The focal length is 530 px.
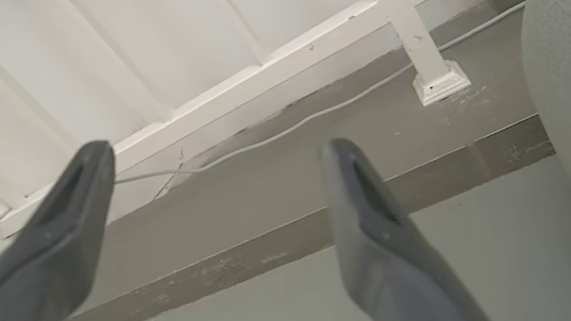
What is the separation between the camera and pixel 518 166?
0.734 meters

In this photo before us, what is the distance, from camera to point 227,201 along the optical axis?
3.070 ft

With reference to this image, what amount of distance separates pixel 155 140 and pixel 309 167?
26.0 cm

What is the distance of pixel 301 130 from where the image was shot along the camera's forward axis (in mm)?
966

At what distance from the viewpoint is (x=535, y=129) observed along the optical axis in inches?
27.62

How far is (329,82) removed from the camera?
1041 millimetres

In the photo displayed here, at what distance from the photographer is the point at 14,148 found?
0.976m

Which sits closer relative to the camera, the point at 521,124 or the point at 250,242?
the point at 521,124

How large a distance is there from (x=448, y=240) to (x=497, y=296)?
0.327 ft

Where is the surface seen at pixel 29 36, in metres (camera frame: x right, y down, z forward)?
(-0.532, -0.257, 1.000)

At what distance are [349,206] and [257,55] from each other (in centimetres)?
70.9

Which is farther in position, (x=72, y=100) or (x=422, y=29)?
(x=72, y=100)

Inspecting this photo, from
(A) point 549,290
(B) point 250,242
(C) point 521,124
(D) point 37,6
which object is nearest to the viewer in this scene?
(A) point 549,290

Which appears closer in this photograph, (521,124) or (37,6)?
(521,124)

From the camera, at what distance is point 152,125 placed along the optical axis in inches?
34.28

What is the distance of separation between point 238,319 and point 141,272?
0.692ft

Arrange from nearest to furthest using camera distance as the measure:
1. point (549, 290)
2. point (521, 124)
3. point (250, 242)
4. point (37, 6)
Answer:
point (549, 290) < point (521, 124) < point (250, 242) < point (37, 6)

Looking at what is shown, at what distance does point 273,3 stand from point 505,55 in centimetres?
41.6

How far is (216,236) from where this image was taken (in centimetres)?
87.5

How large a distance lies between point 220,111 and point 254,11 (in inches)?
10.82

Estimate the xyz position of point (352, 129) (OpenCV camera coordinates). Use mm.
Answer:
(107, -52, 882)

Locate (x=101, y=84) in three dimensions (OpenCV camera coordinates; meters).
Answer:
(-0.396, -0.163, 1.073)

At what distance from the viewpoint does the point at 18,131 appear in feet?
3.203
